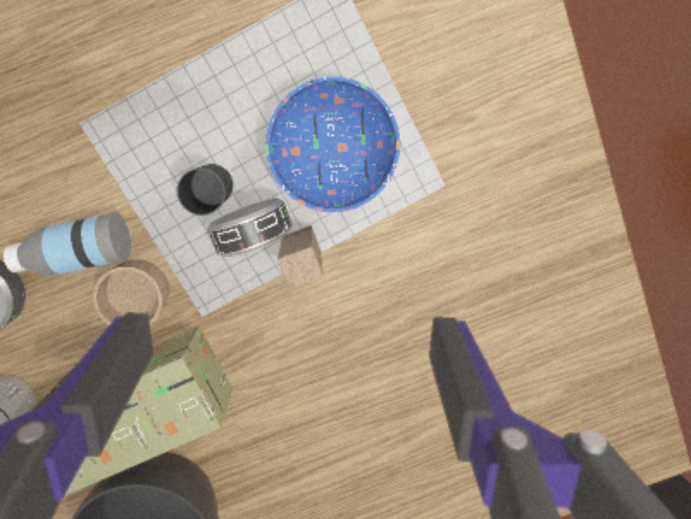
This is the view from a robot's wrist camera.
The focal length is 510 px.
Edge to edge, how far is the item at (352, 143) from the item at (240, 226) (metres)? 0.01
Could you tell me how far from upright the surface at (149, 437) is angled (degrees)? 90
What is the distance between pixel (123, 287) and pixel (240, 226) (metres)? 0.19
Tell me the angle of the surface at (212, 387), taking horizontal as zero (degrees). 90
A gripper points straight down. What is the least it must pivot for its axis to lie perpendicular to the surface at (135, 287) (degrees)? 0
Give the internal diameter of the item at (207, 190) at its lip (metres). 0.05
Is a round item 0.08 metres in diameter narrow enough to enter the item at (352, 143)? Yes.
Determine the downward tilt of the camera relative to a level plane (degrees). 74
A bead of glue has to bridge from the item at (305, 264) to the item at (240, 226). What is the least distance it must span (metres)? 0.01
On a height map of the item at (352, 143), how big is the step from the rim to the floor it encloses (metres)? 0.04
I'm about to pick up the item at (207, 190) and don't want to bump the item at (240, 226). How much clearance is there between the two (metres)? 0.01
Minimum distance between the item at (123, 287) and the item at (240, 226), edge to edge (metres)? 0.08
